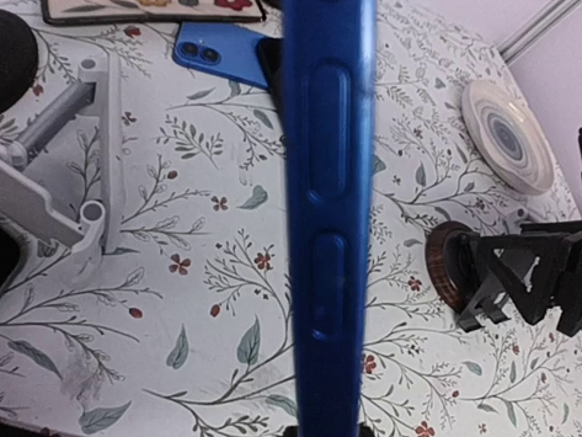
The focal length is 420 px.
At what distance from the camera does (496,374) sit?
334 millimetres

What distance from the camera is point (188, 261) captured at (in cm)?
25.9

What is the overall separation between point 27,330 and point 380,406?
23.3 cm

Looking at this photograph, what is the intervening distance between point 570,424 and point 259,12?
0.549m

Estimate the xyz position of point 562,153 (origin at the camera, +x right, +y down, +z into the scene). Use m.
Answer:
(0.495, -0.124, 0.651)

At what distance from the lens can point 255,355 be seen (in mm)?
251

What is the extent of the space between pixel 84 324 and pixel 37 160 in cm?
11.1

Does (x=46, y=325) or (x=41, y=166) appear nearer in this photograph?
(x=46, y=325)

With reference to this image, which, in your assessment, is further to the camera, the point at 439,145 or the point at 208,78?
the point at 439,145

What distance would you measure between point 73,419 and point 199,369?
80mm

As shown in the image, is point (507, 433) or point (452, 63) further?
point (452, 63)

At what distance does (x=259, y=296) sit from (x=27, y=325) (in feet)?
0.478

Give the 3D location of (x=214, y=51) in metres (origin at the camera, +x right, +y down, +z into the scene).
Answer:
(-0.067, -0.144, 0.339)

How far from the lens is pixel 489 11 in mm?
647

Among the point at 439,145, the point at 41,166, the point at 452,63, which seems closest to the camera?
the point at 41,166

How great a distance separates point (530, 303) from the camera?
0.825 feet

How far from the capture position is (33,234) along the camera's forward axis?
0.706 ft

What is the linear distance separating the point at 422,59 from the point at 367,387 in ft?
1.435

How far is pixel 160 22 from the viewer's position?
0.338 meters

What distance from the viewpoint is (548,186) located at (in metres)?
0.512

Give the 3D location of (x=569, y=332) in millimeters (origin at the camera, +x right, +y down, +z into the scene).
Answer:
(187, 77, 233)

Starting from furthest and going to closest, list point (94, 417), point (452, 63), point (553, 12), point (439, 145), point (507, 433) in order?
point (553, 12), point (452, 63), point (439, 145), point (507, 433), point (94, 417)

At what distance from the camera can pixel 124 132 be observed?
0.910 ft
